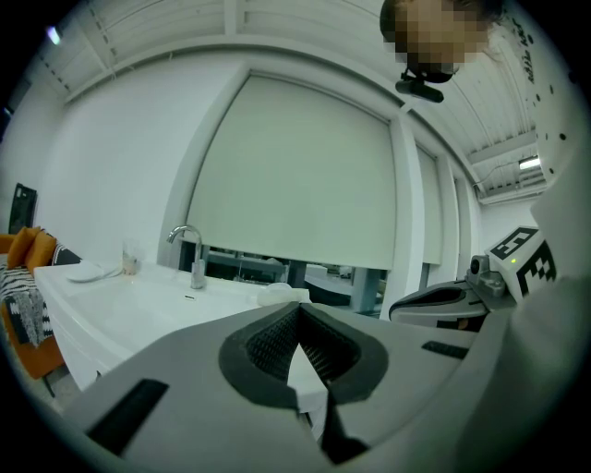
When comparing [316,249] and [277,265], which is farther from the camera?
[277,265]

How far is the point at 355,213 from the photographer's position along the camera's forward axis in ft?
3.123

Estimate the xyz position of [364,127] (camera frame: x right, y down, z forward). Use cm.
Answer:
(63.2, -99.7, 104.6)

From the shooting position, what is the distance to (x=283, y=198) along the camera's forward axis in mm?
841

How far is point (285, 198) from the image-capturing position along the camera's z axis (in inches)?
33.22

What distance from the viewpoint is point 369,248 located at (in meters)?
0.965

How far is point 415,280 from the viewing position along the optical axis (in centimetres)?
87.1

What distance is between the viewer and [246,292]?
561mm

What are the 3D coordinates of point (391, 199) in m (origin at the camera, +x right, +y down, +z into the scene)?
(0.823, -0.302, 1.052)

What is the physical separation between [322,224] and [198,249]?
0.703 m

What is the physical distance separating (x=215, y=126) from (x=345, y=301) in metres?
2.022

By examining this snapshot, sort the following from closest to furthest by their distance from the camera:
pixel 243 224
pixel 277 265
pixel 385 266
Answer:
pixel 243 224 → pixel 385 266 → pixel 277 265

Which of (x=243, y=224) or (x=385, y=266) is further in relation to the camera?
(x=385, y=266)

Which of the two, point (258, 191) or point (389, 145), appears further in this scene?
point (389, 145)

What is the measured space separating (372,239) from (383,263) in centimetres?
22.8

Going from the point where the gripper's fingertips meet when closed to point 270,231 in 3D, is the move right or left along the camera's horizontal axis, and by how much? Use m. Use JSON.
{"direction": "left", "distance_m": 0.167}

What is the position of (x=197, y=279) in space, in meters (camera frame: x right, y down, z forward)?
(-0.391, 0.179, 0.463)

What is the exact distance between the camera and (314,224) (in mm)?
876

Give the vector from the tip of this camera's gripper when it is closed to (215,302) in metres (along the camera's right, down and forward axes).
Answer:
(-0.317, 0.208, 0.343)

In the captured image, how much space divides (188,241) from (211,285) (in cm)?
36.1

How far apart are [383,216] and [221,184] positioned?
120.0 cm

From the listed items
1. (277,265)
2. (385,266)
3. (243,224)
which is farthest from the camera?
(277,265)

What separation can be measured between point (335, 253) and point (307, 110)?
1164 millimetres

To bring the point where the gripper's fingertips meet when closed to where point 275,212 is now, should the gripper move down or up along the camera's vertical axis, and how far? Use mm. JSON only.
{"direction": "up", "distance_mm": 185}

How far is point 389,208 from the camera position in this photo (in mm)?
1036

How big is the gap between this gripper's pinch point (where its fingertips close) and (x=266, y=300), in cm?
45.4

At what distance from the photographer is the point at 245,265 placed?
129.1cm
